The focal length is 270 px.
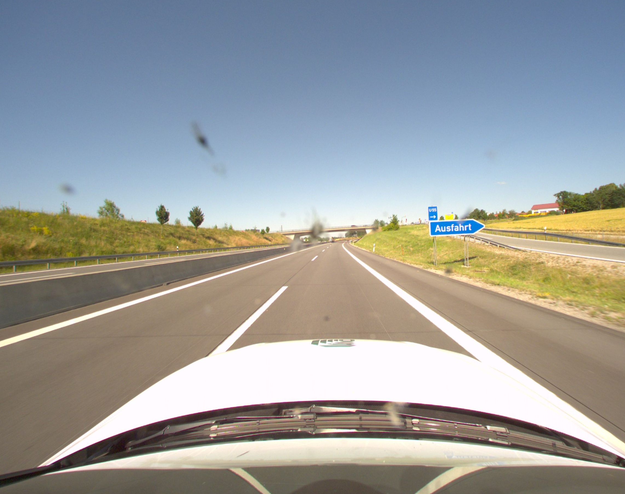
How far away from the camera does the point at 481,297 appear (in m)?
6.60

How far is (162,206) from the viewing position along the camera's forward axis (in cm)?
4569

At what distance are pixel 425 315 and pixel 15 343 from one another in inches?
273

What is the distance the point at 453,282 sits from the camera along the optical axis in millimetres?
8938

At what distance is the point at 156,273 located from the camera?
10.1 meters

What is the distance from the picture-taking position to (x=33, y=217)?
95.2ft

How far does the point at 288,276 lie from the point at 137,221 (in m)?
43.6

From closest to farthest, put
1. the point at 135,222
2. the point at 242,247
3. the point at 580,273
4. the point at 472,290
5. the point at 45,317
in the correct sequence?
the point at 45,317, the point at 472,290, the point at 580,273, the point at 135,222, the point at 242,247

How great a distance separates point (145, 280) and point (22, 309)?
3.58 m

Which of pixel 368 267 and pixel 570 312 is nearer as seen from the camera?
pixel 570 312

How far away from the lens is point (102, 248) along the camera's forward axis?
30119 mm

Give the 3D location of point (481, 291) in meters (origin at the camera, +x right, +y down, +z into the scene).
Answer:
(4.79, 1.24, 7.26)

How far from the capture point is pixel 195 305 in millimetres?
6628

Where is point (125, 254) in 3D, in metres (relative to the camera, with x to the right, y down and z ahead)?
(-18.46, 0.75, 27.78)

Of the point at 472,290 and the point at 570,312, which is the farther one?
the point at 472,290

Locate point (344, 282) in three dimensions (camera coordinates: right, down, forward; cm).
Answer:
(118, 124, 955)

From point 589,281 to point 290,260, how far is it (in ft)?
54.9

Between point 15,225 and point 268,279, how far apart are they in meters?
30.2

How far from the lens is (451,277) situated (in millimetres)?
10289

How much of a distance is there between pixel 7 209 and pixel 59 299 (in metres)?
37.9

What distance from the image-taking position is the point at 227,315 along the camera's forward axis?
5.62 metres

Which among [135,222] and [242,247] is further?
[242,247]

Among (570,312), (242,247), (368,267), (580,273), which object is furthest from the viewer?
(242,247)
